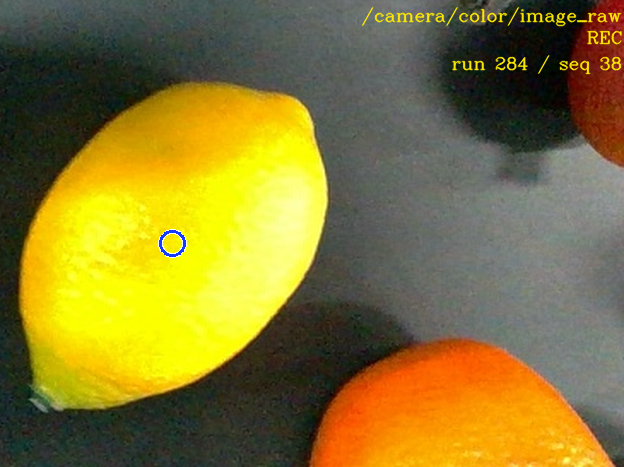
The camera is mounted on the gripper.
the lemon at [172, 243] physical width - 69 mm.
